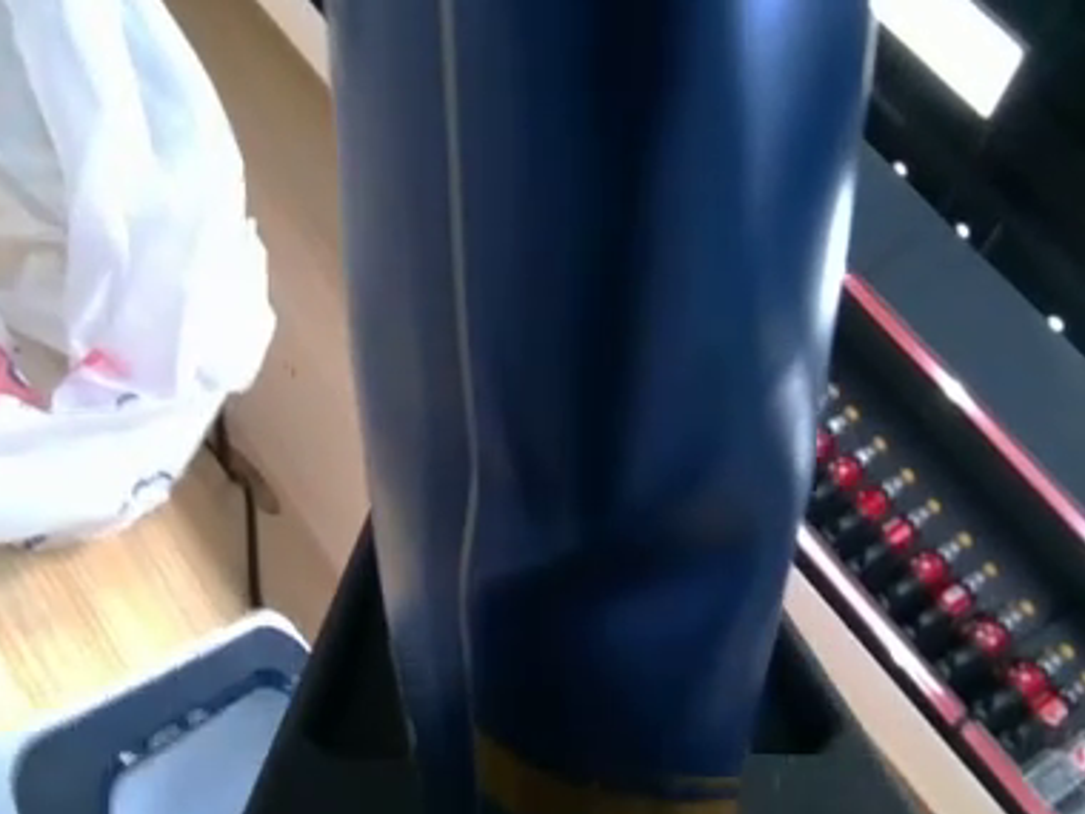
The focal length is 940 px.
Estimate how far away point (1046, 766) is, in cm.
172.7
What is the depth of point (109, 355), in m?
0.330
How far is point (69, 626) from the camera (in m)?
0.264
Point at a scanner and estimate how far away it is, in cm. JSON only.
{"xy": [521, 812], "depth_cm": 6.2}
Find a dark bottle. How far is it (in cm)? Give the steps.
Pixel: (935, 626)
Edge pixels: (919, 647), (992, 566)
Apparent size = √((992 − 919)² + (647 − 566)²) = 109 px
True size ≈ 20.7 cm
Depth = focal length × true size / apparent size = 940 × 20.7 / 109 = 178.5 cm
